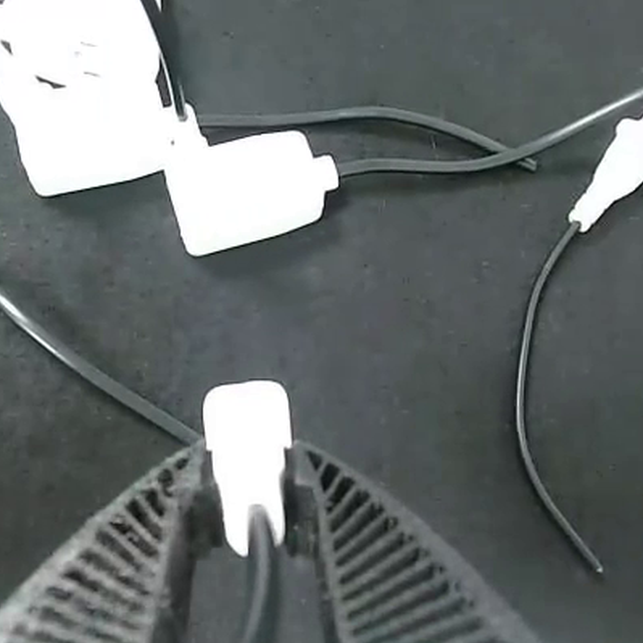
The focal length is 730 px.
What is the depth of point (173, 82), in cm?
26.9
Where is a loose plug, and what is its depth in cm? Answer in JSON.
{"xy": [622, 163], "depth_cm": 25.2}
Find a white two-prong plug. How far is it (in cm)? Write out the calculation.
Position in the image: (245, 434)
Edge pixels: (214, 472), (284, 465)
Apparent size = sqrt((284 - 214)^2 + (472 - 465)^2) = 70 px
Real size: about 1.3 cm
Depth = focal length * real size / apparent size = 730 * 1.3 / 70 = 13.6 cm
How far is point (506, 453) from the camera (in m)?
0.23
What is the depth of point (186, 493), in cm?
11.5
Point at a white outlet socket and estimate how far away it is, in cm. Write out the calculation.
Position in the image: (252, 190)
Edge pixels: (174, 208), (336, 164)
Apparent size = sqrt((336 - 174)^2 + (208 - 164)^2) = 168 px
Real size: about 5.7 cm
Depth = focal length * real size / apparent size = 730 * 5.7 / 168 = 24.8 cm
